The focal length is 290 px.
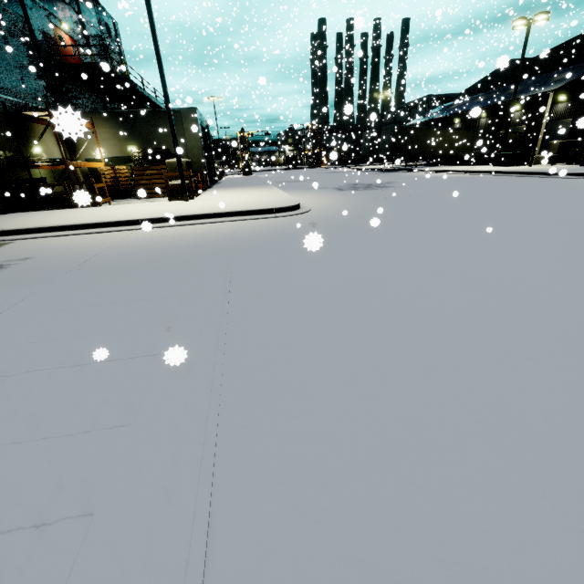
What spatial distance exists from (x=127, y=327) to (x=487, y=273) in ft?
15.7

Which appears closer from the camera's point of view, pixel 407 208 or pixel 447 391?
pixel 447 391

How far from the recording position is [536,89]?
2530cm

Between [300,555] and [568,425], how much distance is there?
1788 millimetres

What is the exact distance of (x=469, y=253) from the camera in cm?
504

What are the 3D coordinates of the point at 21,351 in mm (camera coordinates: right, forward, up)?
(-2756, 2975, -609)

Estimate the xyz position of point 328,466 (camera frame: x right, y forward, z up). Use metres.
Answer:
(0.21, 1.67, -1.00)

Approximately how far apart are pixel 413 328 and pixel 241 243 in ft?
15.2

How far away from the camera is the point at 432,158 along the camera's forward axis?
121ft

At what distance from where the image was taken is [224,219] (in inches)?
367

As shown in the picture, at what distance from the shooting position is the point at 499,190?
1266 cm

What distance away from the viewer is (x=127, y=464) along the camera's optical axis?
5.74ft

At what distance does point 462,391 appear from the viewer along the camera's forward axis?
7.04ft

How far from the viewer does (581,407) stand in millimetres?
1935

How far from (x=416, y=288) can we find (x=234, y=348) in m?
2.45

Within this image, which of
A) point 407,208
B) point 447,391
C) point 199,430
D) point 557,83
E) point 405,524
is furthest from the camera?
point 557,83

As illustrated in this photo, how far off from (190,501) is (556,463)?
6.56ft

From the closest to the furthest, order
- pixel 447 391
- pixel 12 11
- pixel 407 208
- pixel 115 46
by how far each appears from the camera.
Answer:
pixel 447 391 < pixel 407 208 < pixel 12 11 < pixel 115 46

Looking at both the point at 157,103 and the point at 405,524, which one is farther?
the point at 157,103

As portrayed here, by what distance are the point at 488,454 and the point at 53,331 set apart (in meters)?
4.23

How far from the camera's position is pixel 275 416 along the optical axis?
2.02 metres

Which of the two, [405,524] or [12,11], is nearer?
[405,524]

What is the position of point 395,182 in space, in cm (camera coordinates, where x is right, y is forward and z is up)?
(679, 1914, 715)
